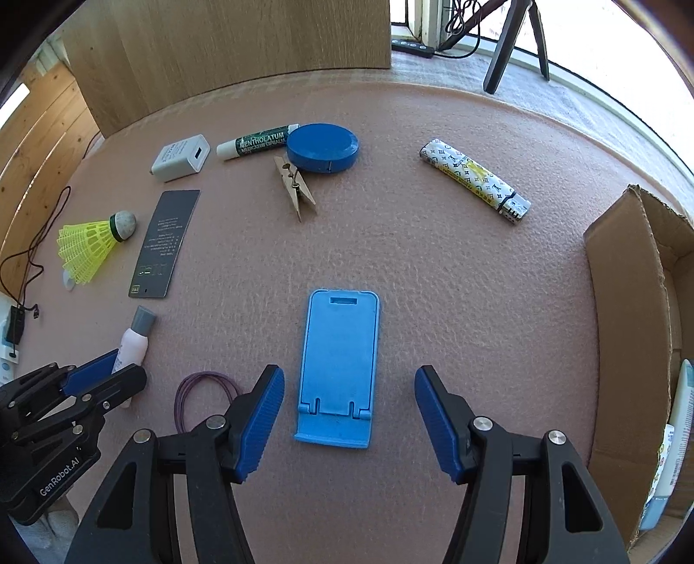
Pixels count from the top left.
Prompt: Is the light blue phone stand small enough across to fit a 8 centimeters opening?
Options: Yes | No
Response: Yes

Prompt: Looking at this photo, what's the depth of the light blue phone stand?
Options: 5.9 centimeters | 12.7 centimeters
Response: 12.7 centimeters

